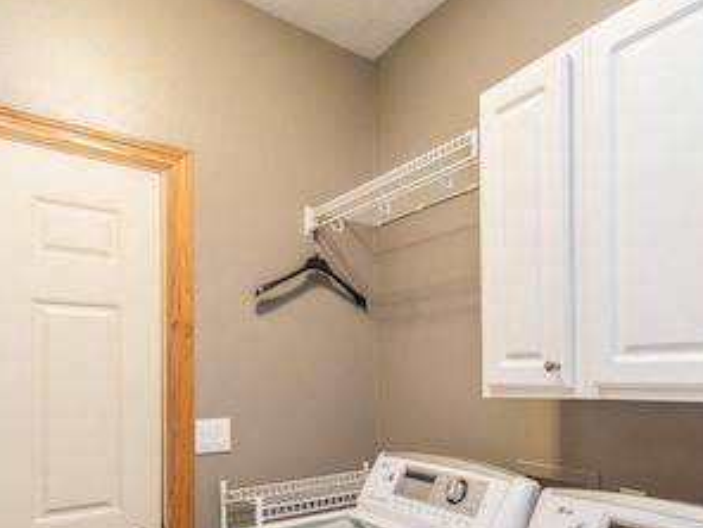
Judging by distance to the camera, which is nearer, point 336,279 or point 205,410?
point 205,410

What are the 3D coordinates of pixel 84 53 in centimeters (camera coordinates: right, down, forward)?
(-79, -62, 195)

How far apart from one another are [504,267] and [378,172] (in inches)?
49.6

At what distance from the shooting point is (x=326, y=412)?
2.17 meters

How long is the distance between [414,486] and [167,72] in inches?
62.5

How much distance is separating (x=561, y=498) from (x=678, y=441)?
1.24 feet

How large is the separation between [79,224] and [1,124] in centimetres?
32

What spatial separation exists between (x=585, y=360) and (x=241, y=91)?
5.36ft

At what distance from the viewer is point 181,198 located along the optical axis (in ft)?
6.54

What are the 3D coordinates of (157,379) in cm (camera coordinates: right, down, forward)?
(-61, 40, 188)

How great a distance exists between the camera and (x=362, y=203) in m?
2.02

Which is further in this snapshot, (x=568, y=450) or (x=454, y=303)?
(x=454, y=303)

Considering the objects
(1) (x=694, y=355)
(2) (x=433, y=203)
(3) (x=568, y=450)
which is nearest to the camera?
(1) (x=694, y=355)

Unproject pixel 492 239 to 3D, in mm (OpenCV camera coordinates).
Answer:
(362, -51, 1333)

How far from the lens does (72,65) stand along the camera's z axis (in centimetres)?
193

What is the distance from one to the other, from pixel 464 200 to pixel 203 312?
3.25 feet

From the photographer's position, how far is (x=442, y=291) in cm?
201

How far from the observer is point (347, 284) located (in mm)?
2320

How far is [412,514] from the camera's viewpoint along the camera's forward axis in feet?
4.57

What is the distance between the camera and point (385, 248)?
7.65 feet

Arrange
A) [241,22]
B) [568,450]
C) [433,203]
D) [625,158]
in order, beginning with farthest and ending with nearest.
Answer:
1. [241,22]
2. [433,203]
3. [568,450]
4. [625,158]

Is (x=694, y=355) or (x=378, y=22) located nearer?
(x=694, y=355)

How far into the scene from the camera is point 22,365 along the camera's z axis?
171 centimetres
